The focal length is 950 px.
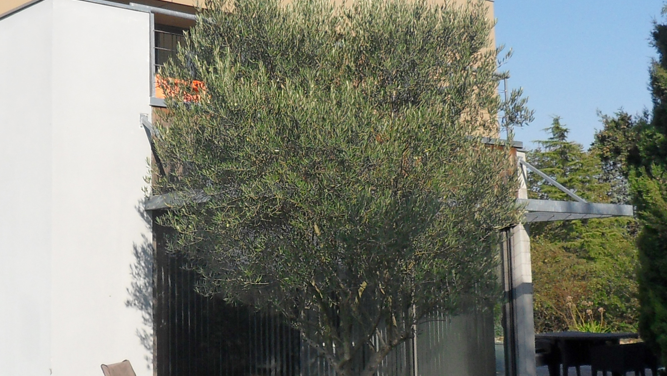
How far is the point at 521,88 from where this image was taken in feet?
26.5

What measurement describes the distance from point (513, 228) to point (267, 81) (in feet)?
17.6

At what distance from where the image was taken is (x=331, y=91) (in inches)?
281

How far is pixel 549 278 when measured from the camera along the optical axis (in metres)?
20.4

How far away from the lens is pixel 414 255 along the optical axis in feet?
23.4

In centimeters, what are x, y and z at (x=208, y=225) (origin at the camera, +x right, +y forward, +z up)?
(-96, 722, -29)

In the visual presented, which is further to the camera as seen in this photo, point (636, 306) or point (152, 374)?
point (636, 306)

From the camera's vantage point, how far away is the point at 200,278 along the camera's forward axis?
29.6 ft

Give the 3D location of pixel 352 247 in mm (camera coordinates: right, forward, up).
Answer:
(128, 6878, -427)

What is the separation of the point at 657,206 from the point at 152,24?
17.1 feet

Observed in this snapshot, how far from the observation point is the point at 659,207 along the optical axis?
31.4 ft

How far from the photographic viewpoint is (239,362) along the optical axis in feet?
30.5

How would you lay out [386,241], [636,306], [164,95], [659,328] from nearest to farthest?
[386,241]
[164,95]
[659,328]
[636,306]

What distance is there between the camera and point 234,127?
7.02m

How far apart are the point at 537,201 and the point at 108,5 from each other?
4.41 meters

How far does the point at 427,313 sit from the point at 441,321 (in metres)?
3.82

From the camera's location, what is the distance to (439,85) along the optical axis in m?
7.61

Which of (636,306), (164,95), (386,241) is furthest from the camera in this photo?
(636,306)

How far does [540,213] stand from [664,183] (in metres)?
1.46

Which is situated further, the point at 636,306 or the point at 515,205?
the point at 636,306

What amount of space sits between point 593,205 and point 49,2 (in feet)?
20.8

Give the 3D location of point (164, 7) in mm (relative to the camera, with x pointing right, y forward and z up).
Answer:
(-2329, 12916, 2487)
